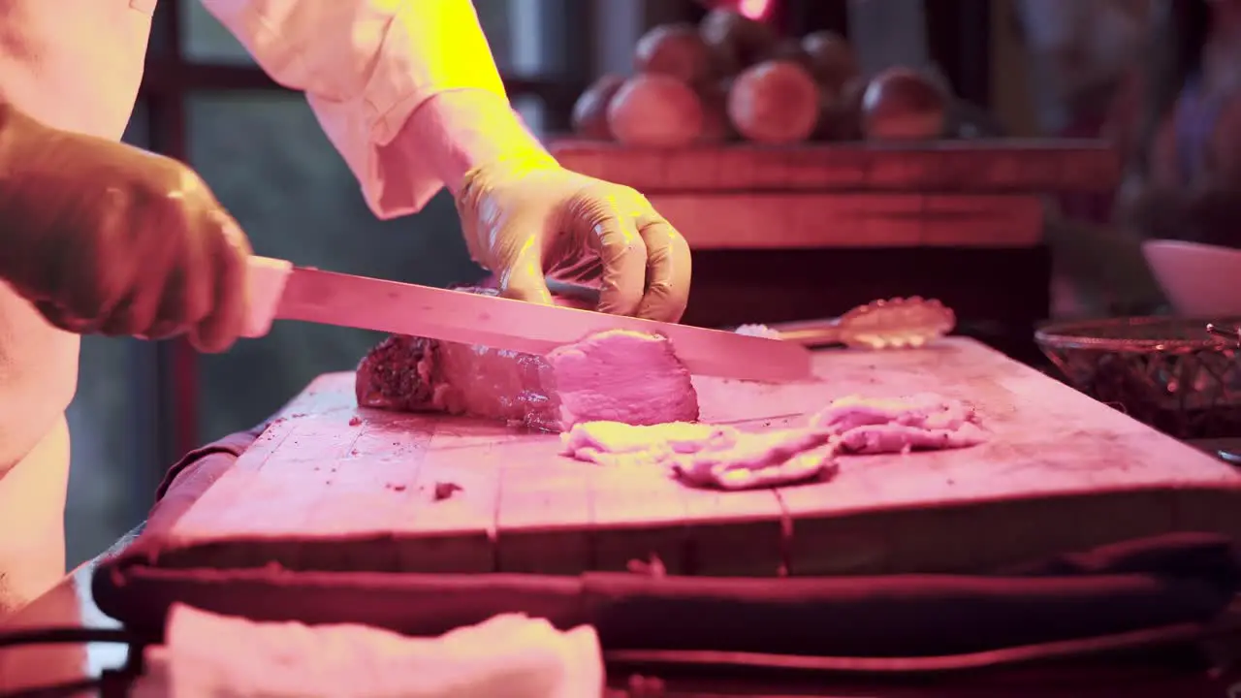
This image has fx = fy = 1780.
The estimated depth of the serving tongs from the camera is 129.1 cm.
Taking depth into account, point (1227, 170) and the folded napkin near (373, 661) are 109.9 cm apart.
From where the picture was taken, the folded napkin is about 77.6 cm away.
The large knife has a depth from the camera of 99.5 cm.
